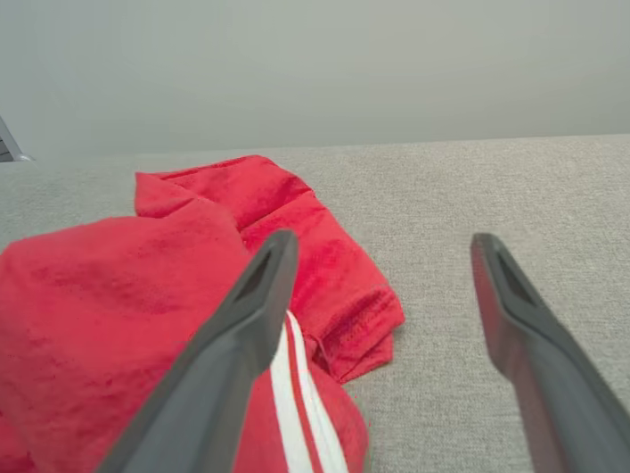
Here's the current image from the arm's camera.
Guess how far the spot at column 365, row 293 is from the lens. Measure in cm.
The spot at column 365, row 293 sits 21.9 cm from the camera.
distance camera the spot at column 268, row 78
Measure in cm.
The spot at column 268, row 78 appears at a camera distance of 63.1 cm.
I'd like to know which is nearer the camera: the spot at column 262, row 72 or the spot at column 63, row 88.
Of the spot at column 262, row 72 and the spot at column 63, row 88, the camera is closer to the spot at column 262, row 72.
